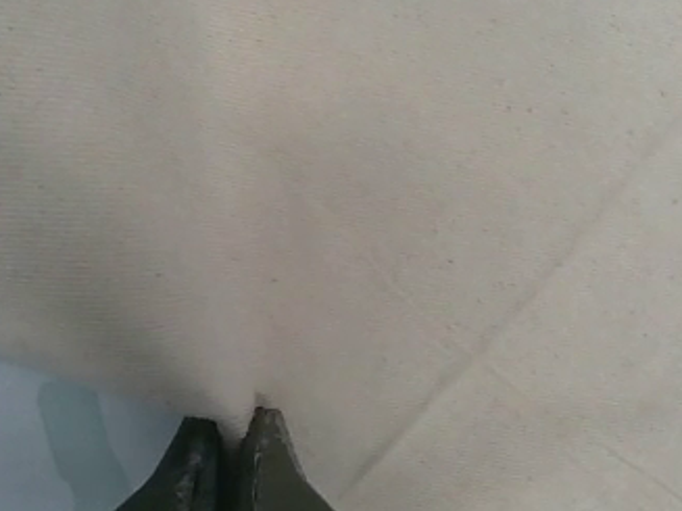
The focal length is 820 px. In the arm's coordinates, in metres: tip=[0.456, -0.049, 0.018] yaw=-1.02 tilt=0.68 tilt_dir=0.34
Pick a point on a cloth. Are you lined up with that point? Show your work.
Cloth: pixel (484, 126)
Spot straight below the gripper: (239, 415)
Gap right in the image ≈ 0.046 m
Gap up in the image ≈ 0.054 m
Image right, in the arm's axes = (cos(yaw), sin(yaw)) = (cos(-1.02), sin(-1.02)) = (0.523, -0.852)
Image up, in the arm's axes = (-sin(yaw), cos(yaw)) = (0.852, 0.523)
Move = gap right * image right + gap up * image up = 0.046 * (0.523, -0.852) + 0.054 * (0.852, 0.523) = (0.070, -0.011) m
New position = tip + move = (0.456, -0.049) + (0.070, -0.011) = (0.526, -0.060) m
Length of the move = sqrt(0.070^2 + (-0.011)^2) = 0.071 m
Lined up (within 0.02 m)? 0.071 >= 0.02, so no
